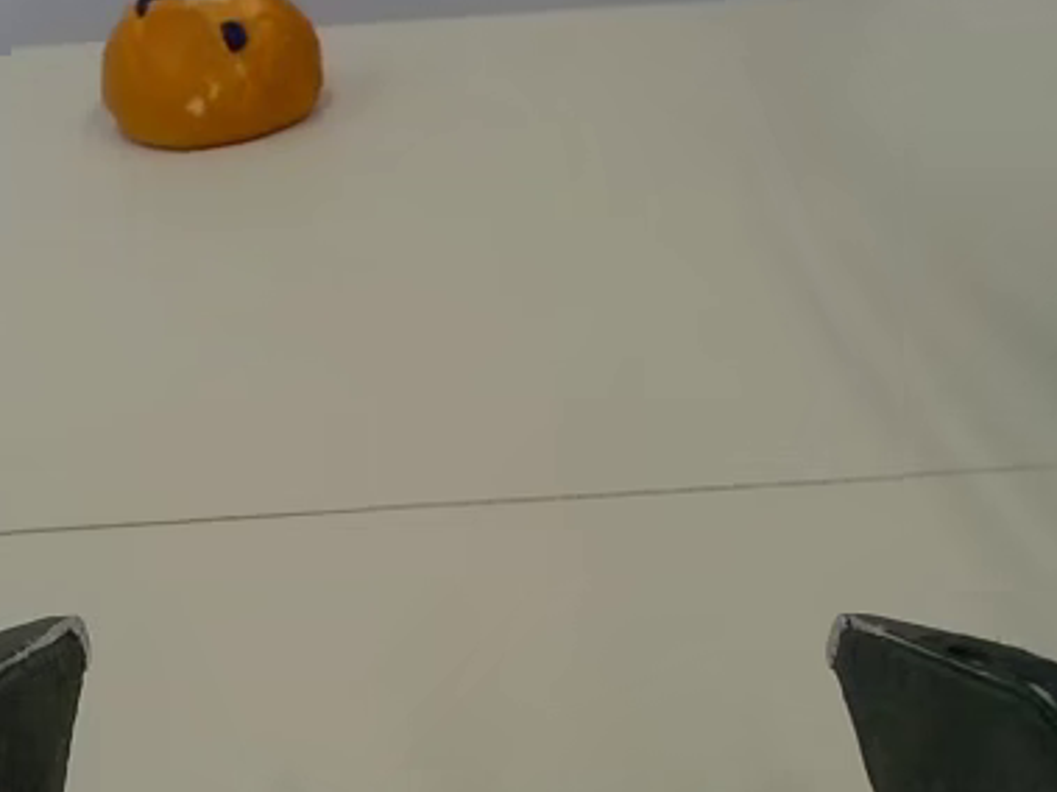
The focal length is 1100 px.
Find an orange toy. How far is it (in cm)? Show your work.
Pixel: (213, 68)
Opposite edges: (103, 81), (321, 52)
Apparent size = sqrt((321 - 103)^2 + (81 - 52)^2) = 220 px
Real size ≈ 8.5 cm
Distance from the camera = focal length * real size / apparent size = 1100 * 8.5 / 220 = 42.5 cm
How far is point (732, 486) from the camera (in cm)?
23.0
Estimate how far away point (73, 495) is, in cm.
24.4
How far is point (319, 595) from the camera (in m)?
0.211
